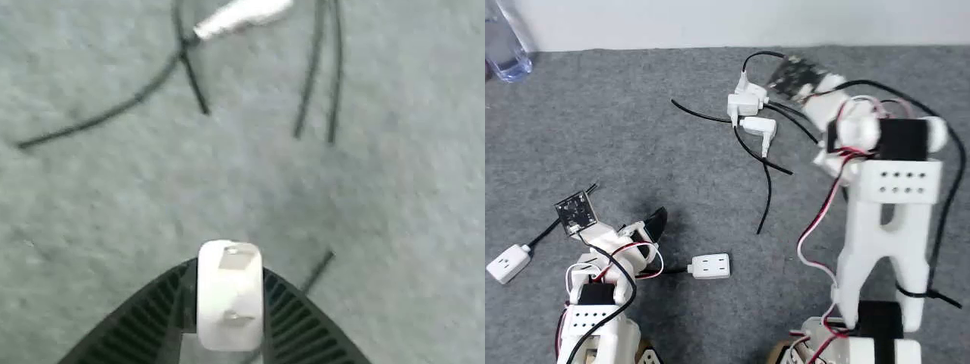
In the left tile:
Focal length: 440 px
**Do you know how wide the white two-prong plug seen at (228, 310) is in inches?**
Approx. 0.7 in.

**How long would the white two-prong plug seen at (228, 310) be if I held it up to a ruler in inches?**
Approx. 1.2 in.

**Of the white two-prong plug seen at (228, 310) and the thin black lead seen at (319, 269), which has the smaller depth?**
The white two-prong plug.

